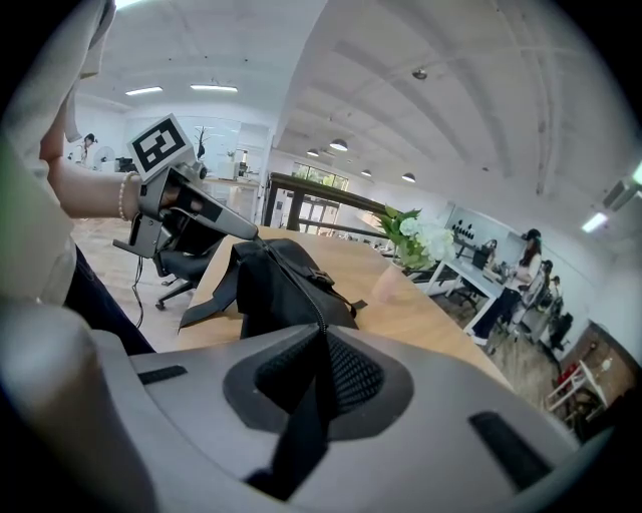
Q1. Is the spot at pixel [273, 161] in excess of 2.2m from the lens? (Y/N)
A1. Y

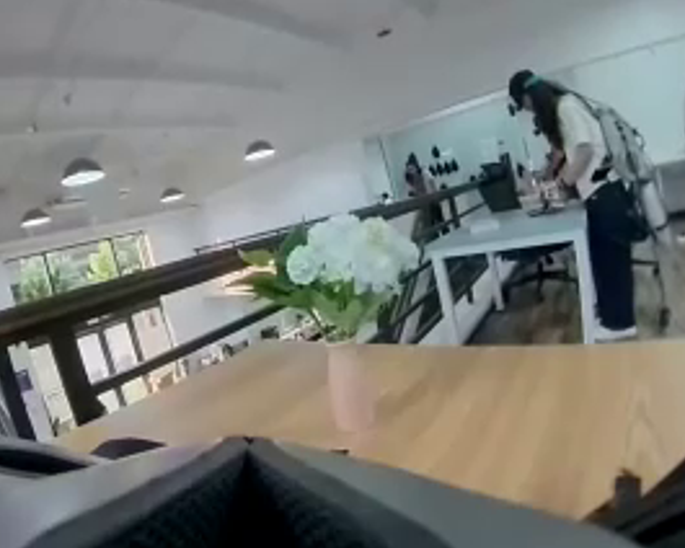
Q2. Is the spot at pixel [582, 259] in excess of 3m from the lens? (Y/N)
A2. N

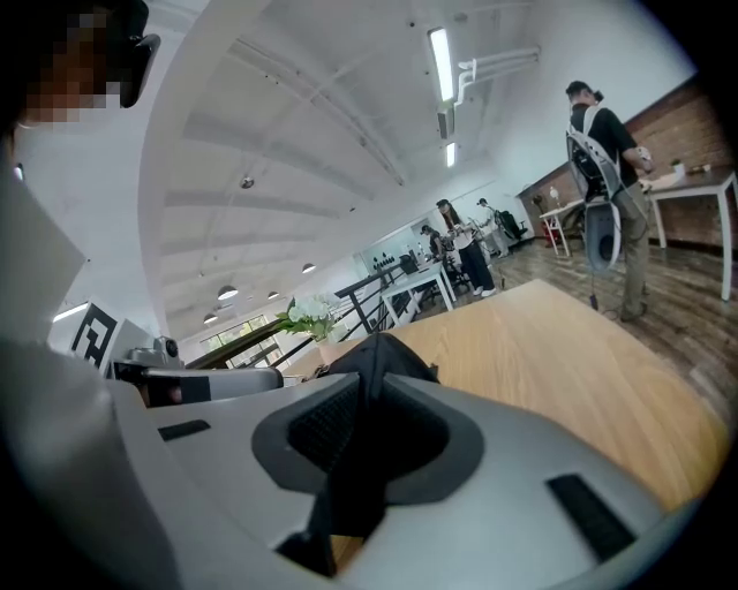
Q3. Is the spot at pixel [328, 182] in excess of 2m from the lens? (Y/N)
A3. Y

